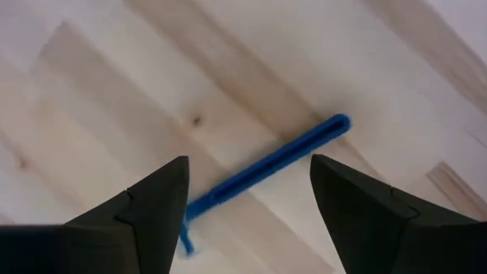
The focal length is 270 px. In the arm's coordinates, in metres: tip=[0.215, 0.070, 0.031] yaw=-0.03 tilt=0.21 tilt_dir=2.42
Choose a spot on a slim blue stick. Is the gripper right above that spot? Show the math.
Slim blue stick: at (335, 126)
Where the gripper would land: (261, 140)
Gap right in the image: about 0.038 m
Gap up in the image: about 0.010 m
Image right, in the arm's axes = (cos(yaw), sin(yaw)) = (cos(-0.03), sin(-0.03)) = (1.000, -0.030)
Image up, in the arm's axes = (-sin(yaw), cos(yaw)) = (0.030, 1.000)
Move = gap right * image right + gap up * image up = 0.038 * (1.000, -0.030) + 0.010 * (0.030, 1.000) = (0.038, 0.009) m
New position = tip + move = (0.215, 0.070) + (0.038, 0.009) = (0.253, 0.079) m
Distance to move = sqrt(0.038^2 + 0.009^2) = 0.039 m
Lined up (within 0.02 m)? 0.039 >= 0.02, so no
